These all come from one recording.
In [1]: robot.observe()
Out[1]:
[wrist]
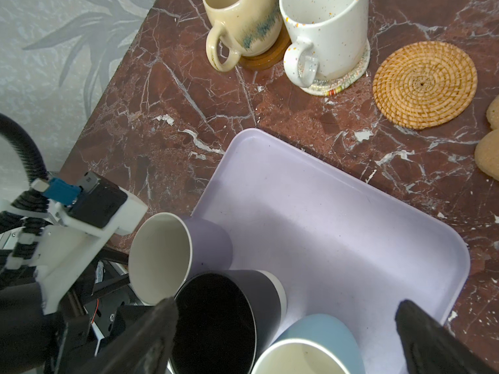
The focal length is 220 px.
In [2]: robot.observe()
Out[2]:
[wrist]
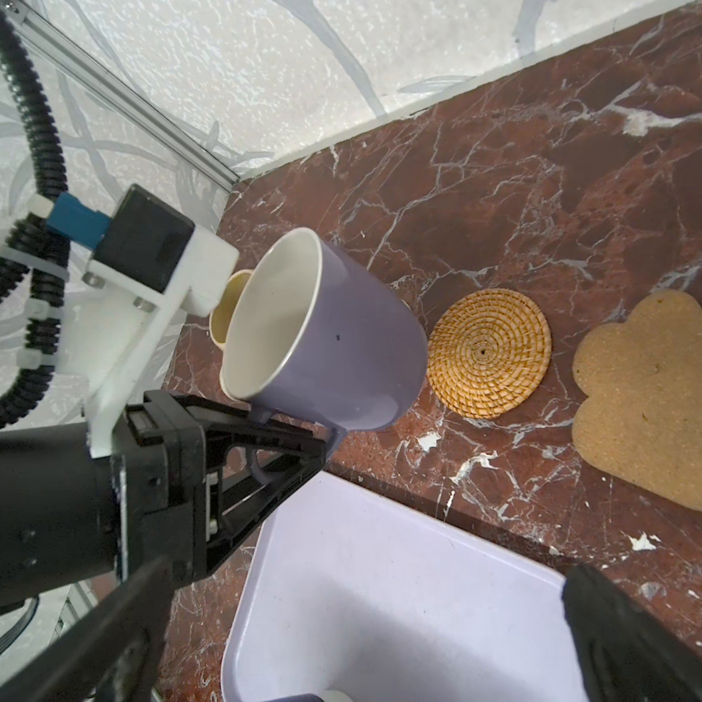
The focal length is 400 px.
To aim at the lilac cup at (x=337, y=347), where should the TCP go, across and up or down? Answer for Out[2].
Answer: left: 8 millimetres and up: 11 millimetres
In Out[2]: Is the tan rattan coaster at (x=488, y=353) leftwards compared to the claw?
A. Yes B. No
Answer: B.
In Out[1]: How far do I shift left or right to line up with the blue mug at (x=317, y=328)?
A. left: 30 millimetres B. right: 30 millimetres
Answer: B.
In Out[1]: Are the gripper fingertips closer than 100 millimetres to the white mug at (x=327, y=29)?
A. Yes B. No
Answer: B.
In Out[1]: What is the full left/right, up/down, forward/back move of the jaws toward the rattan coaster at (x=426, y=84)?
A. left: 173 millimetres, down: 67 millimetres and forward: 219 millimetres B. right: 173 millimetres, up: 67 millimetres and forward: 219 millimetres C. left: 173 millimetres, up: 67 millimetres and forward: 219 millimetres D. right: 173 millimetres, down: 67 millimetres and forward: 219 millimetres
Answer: B.
